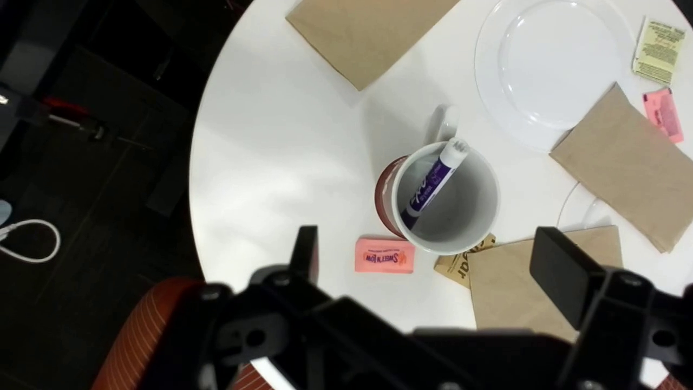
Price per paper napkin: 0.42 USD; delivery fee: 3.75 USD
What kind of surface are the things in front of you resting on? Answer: A round white tabletop
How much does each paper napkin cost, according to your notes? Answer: 0.42 USD
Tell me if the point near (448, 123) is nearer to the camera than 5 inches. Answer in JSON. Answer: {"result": false}
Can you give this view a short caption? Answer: Mug and sweetener packets on a table
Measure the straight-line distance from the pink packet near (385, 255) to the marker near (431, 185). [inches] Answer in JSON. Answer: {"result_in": 4.4}
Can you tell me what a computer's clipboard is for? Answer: It temporarily holds data you have copied or cut so that you can paste it somewhere else.
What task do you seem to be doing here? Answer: Putting a marker in a mug, or taking it out
